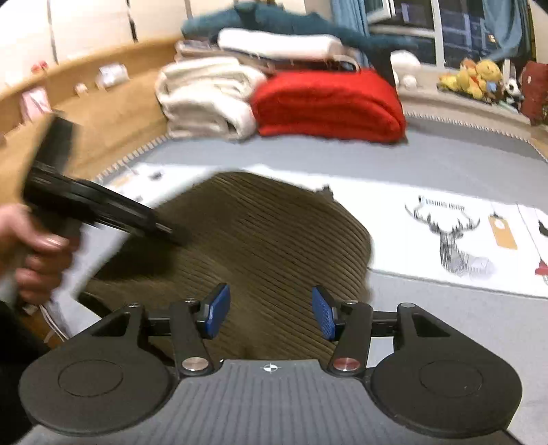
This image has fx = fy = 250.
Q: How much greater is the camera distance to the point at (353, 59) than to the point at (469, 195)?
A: approximately 13.4 inches
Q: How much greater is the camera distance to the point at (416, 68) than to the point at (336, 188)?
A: approximately 15.5 inches
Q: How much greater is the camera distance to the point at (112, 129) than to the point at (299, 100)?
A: approximately 7.2 inches
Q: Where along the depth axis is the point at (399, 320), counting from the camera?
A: approximately 3.1 inches
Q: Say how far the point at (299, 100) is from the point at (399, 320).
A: approximately 36.0 inches
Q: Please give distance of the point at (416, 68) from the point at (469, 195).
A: approximately 38.3 inches
